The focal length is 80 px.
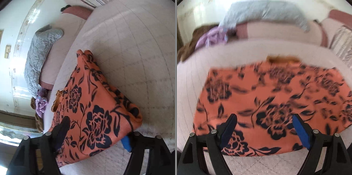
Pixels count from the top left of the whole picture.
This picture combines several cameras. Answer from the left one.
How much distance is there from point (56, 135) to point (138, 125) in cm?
8.2

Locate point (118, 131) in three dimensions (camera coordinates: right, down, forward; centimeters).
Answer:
(3.1, 4.4, 7.0)

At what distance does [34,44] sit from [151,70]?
0.69 m

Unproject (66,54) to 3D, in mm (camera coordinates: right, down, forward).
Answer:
(-156, -245, 561)

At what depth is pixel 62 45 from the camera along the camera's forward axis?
1.704ft

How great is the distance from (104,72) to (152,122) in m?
0.13

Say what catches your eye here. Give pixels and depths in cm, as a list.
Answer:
- grey pillow (40,56): 49.1 cm

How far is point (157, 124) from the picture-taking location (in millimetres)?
67

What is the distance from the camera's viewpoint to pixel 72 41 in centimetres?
51.2

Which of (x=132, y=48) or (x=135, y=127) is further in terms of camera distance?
(x=132, y=48)

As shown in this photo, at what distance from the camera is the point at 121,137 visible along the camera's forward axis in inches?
2.67

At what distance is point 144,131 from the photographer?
0.256ft

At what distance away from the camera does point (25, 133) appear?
36.18 inches

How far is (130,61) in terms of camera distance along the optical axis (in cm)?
12.3

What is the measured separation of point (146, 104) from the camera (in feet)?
0.29

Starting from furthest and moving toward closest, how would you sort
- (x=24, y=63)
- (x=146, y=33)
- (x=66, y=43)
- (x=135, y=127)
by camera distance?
(x=24, y=63), (x=66, y=43), (x=146, y=33), (x=135, y=127)

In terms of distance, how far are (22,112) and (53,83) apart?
1.06 meters

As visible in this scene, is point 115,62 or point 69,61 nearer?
point 115,62
